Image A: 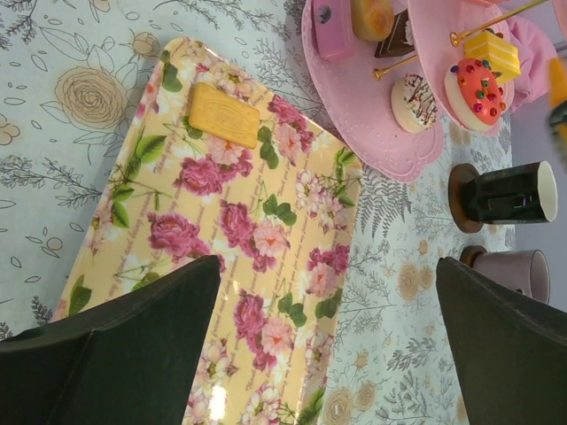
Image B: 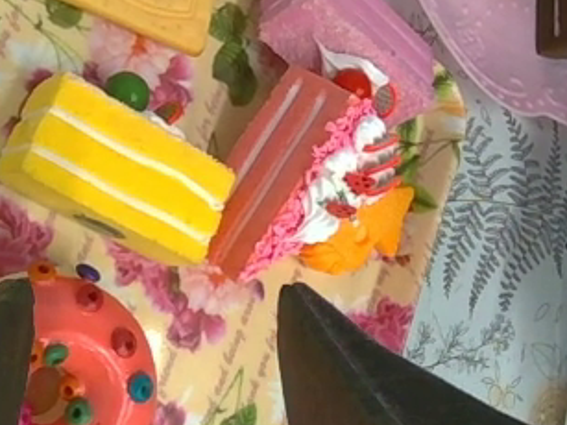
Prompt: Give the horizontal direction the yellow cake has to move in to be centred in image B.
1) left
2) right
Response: 2) right

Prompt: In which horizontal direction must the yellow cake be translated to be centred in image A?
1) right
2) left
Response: 2) left

